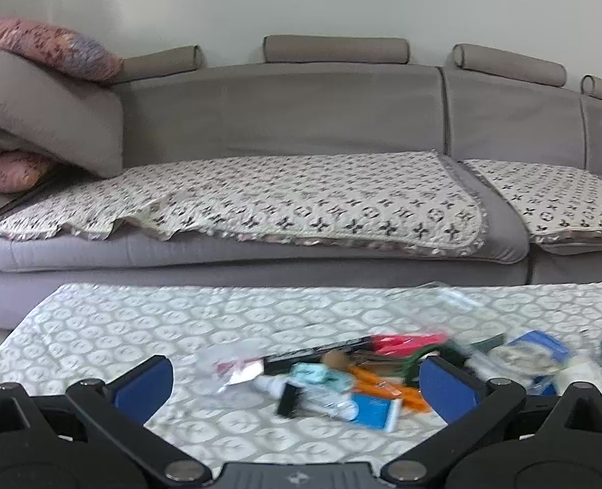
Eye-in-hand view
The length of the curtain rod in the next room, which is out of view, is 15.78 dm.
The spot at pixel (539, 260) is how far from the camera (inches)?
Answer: 33
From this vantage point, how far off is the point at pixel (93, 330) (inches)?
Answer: 14
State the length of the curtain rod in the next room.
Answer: The curtain rod in the next room is 15.78 dm long.
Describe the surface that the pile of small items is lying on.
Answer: The items are lying on a table covered with a light, grey-and-white patterned cloth.
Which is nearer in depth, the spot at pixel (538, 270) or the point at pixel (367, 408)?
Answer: point at pixel (367, 408)
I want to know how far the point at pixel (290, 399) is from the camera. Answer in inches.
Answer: 10
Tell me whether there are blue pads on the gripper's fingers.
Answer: Yes, the gripper's fingers have blue pads on them.
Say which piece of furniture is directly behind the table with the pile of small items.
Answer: A grey sofa is directly behind the table.
